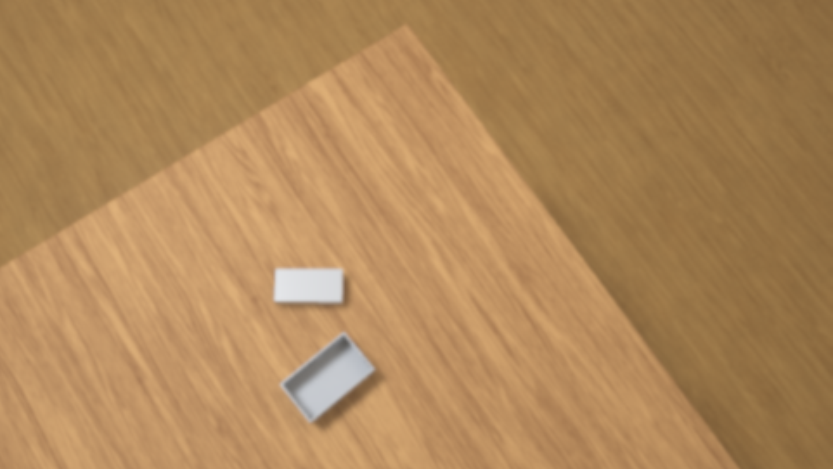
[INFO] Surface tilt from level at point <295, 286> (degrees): 0 deg
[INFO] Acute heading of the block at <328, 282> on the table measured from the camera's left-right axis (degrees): 0 deg
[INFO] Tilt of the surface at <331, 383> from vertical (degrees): 90 deg
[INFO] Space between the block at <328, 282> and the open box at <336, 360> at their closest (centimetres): 3.3 cm
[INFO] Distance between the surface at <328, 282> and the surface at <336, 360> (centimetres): 8.0 cm
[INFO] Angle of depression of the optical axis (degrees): 74 deg
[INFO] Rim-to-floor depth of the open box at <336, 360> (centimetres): 2.9 cm
